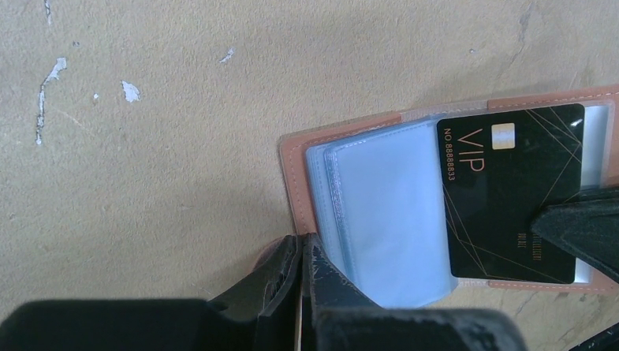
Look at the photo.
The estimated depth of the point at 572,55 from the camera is 187 millimetres.
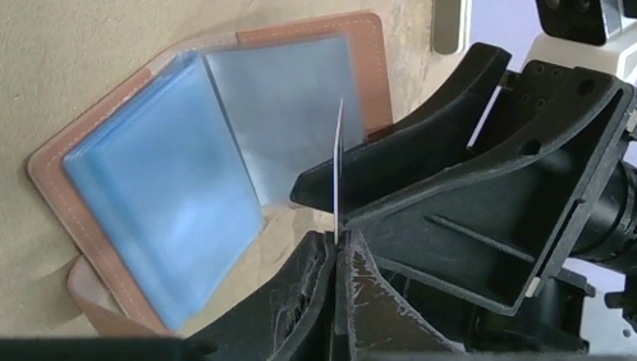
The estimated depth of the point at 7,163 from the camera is 171 millimetres.
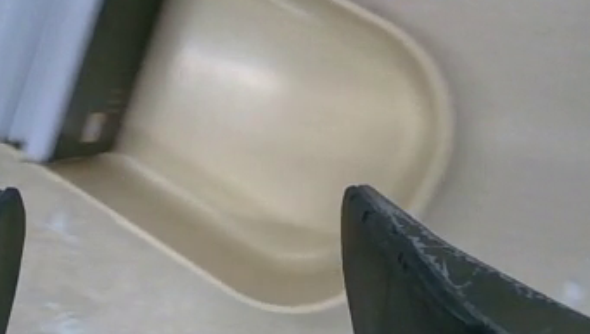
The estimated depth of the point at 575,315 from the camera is 91 millimetres.
